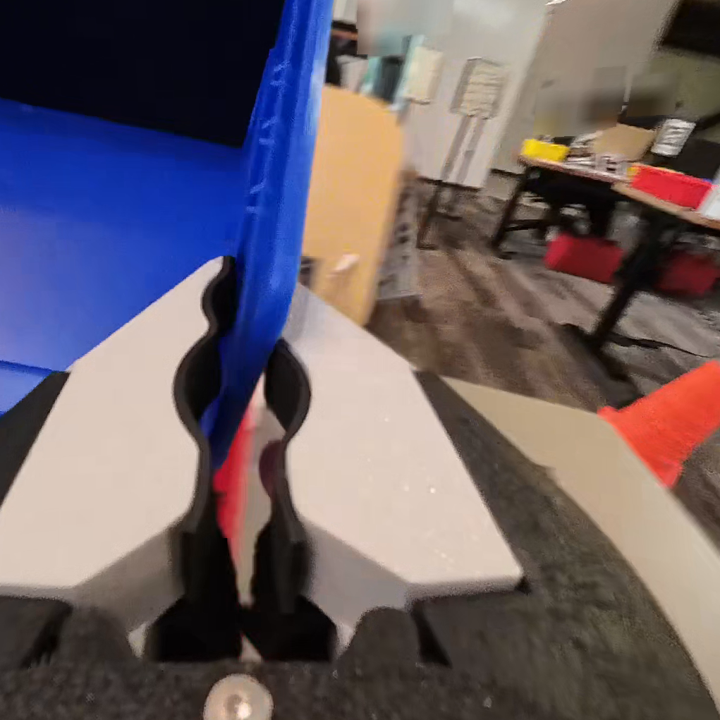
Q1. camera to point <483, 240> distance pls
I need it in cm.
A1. 493.7 cm

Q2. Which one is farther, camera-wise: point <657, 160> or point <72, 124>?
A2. Point <657, 160>

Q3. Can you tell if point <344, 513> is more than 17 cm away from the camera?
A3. Nope

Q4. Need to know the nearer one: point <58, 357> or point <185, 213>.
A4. Point <58, 357>

